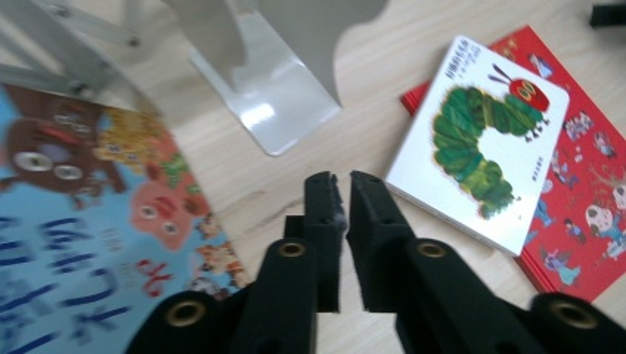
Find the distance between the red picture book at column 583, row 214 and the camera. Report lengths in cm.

29.8 cm.

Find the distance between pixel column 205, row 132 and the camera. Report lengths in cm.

29.2 cm.

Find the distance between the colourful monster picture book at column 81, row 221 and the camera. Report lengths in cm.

17.0 cm.

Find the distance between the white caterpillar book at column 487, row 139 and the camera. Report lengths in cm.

29.3 cm.

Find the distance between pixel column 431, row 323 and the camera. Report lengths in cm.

5.9 cm.

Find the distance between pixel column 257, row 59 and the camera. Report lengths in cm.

31.4 cm.

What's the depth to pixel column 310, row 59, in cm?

30.1 cm.

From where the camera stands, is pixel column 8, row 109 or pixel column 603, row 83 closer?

Pixel column 8, row 109.

